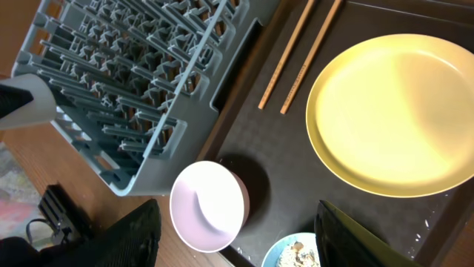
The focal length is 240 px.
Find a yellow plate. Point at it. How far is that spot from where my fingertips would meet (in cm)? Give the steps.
Where the fingertips would meet: at (234, 220), depth ≈ 9.5 cm
Yellow plate: at (390, 107), depth ≈ 28.0 cm
Forward = object depth − fingertip depth = 28.0 − 9.5 = 18.5 cm
Right of the fingertips ≈ 18.3 cm
Down from the fingertips ≈ -6.4 cm
Straight-line distance = √(forward² + right² + down²) = √(18.5² + 18.3² + (-6.4)²) = 26.8 cm
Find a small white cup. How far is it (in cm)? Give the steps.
Pixel: (209, 202)
Edge pixels: (185, 242), (229, 170)
Size in pixels = √((229 − 185)² + (242 − 170)²) = 84 px
Real size ≈ 11.8 cm
Distance from the camera = focal length × real size / size in pixels = 240 × 11.8 / 84 = 33.7 cm
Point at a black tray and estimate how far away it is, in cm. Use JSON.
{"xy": [267, 153], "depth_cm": 34.3}
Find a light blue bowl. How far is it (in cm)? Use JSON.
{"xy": [305, 237], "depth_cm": 28.1}
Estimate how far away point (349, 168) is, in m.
0.289
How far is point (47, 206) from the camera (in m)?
0.530
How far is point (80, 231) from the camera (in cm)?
46.9
